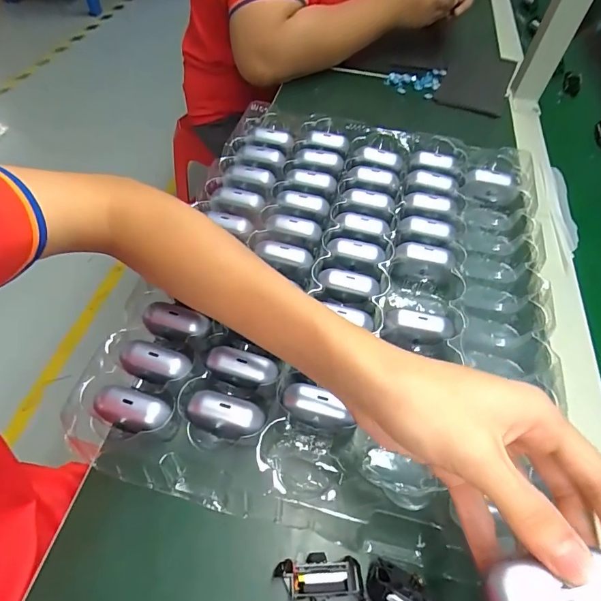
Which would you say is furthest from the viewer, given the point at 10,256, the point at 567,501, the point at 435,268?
the point at 435,268

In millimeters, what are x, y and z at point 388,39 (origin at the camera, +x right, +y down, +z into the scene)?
(146, -433, 664)

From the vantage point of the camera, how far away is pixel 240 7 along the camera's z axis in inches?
22.56

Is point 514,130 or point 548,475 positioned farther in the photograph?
point 514,130

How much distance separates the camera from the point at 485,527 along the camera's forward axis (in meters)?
0.206

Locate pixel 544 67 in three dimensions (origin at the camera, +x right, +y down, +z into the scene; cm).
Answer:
(35.3, -33.6, 57.9)

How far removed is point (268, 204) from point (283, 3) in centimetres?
34.5

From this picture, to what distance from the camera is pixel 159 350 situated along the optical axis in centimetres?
31.3

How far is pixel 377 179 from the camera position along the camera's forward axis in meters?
0.453

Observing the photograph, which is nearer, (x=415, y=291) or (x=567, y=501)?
(x=567, y=501)

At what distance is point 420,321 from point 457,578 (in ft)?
0.595

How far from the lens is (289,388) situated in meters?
0.306

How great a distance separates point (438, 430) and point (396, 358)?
0.136 ft

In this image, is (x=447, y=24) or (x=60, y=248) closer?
(x=60, y=248)

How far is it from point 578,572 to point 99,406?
288mm

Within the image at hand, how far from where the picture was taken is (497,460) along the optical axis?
0.173 m

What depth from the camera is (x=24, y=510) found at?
0.964ft

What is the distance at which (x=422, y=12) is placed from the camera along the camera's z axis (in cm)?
64.2

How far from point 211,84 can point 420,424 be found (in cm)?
86.3

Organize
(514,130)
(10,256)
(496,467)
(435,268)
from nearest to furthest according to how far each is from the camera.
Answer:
(496,467) → (10,256) → (435,268) → (514,130)

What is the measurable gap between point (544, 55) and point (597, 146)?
0.153 m

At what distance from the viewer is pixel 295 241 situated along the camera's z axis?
1.319 feet

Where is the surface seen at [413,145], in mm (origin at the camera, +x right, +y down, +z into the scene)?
(137, -187, 485)
